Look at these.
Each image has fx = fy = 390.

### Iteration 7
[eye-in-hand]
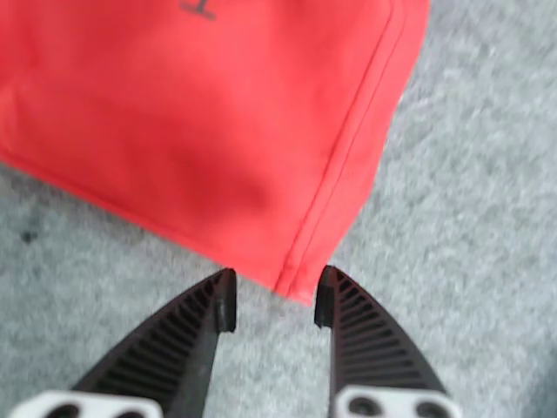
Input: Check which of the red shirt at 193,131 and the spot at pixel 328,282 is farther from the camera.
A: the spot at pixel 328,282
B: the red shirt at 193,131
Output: B
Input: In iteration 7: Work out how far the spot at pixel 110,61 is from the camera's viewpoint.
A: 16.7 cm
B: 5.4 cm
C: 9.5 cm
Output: A

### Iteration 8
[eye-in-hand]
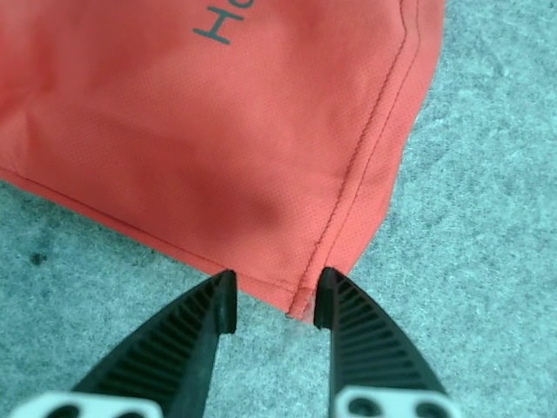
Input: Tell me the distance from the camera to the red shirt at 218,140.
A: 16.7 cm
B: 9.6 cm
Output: A
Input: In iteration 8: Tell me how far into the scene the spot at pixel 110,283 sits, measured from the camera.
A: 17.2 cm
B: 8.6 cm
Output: A
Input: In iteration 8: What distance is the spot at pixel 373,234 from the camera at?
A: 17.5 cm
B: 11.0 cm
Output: A
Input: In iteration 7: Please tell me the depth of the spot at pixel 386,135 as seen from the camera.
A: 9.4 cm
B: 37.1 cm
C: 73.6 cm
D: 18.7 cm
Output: D
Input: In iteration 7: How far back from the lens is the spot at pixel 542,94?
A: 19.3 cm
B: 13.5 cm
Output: A
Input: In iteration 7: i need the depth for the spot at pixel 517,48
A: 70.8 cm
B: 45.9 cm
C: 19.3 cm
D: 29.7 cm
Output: C
